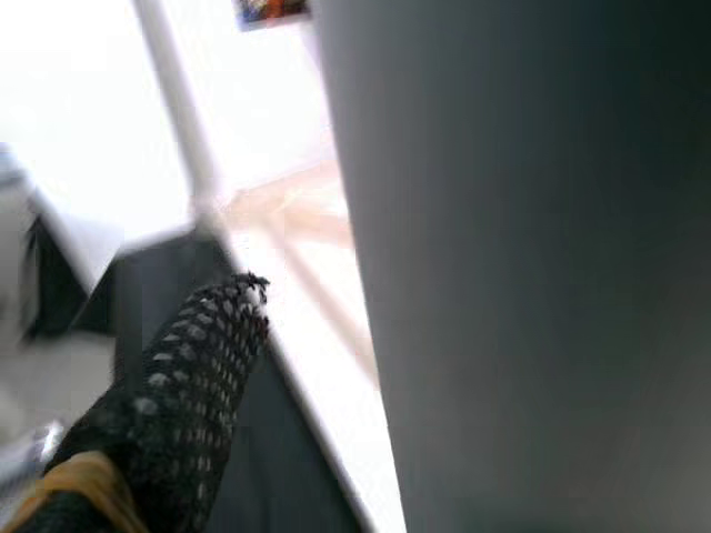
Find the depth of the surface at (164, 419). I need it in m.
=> Approx. 0.06 metres.
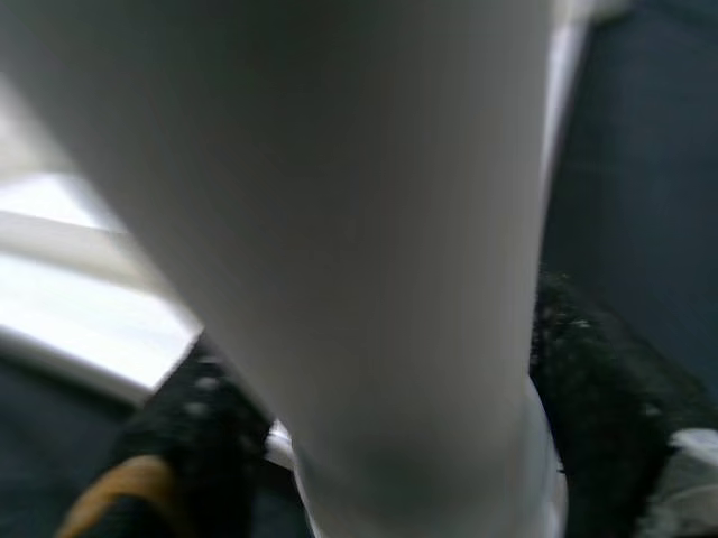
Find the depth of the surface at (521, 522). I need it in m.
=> Approx. 0.07 metres.
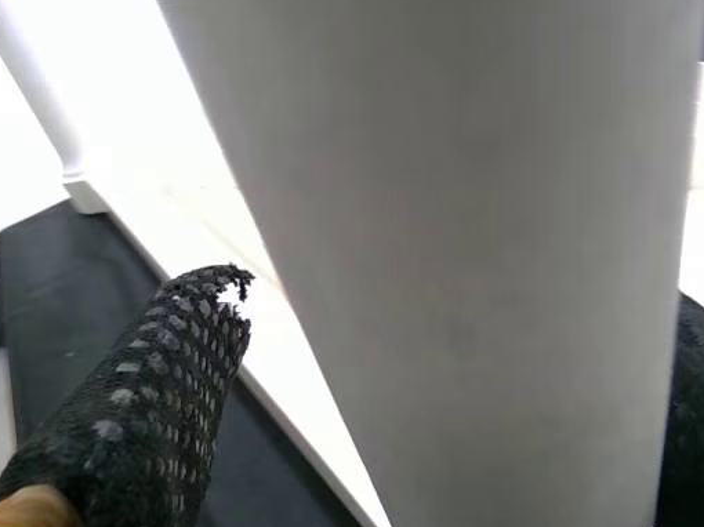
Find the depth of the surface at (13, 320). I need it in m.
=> Approx. 0.41 metres.
